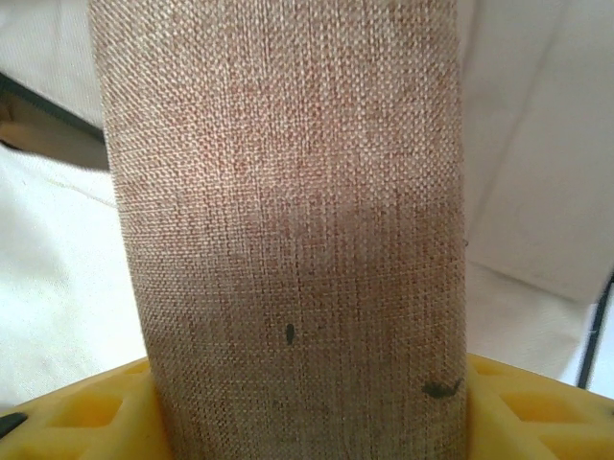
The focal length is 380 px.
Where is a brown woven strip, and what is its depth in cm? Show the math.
Location: (288, 192)
Opposite edges: (123, 231), (463, 228)
Apparent size = √((463 - 123)² + (231 - 228)²) = 340 px
Actual size ≈ 6.0 cm
Depth = focal length × actual size / apparent size = 380 × 6.0 / 340 = 6.7 cm
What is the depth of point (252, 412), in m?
0.068
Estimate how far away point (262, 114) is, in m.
0.061
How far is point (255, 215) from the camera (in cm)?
6.3
